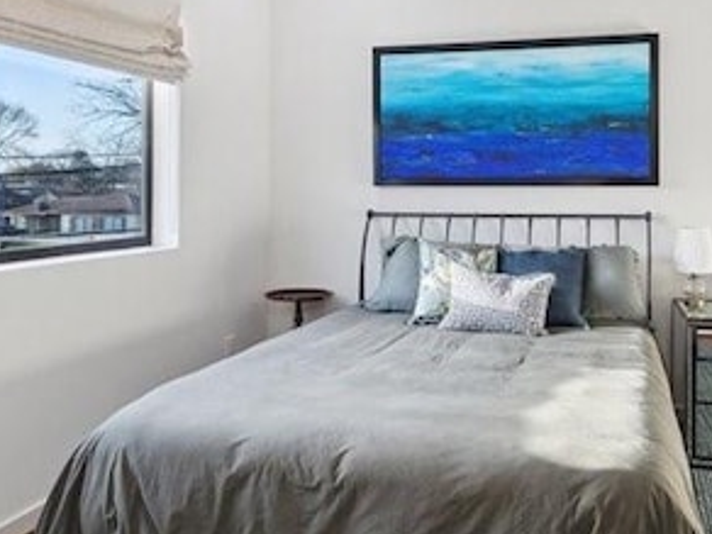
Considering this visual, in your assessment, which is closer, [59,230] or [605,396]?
[605,396]

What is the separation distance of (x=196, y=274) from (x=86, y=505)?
1783 millimetres

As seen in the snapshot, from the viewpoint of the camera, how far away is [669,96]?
3.60 meters

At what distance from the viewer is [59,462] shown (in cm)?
310

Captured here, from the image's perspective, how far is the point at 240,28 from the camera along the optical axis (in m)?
4.05

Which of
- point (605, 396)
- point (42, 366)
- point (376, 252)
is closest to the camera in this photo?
point (605, 396)

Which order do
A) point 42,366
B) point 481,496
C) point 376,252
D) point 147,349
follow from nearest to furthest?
point 481,496
point 42,366
point 147,349
point 376,252

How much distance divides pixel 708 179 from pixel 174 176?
2717mm

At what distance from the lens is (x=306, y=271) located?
4.42m

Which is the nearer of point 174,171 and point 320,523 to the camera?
point 320,523

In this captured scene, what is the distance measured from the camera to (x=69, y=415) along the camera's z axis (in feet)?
10.1

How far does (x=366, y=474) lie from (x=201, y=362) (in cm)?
219

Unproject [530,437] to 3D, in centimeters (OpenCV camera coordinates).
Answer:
(46, 44, 188)

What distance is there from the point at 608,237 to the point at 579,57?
3.25 ft

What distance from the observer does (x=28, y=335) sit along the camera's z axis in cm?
285

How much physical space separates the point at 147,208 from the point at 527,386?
214 centimetres

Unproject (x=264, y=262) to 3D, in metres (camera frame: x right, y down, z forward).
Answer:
(-0.52, -0.05, 4.45)

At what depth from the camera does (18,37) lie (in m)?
2.62

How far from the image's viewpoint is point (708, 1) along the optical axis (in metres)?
3.49

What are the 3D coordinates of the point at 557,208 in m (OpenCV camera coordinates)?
(1.12, -0.33, 3.86)

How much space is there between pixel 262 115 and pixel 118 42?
4.47 ft

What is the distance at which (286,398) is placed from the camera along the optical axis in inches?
88.3

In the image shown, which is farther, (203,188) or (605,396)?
(203,188)
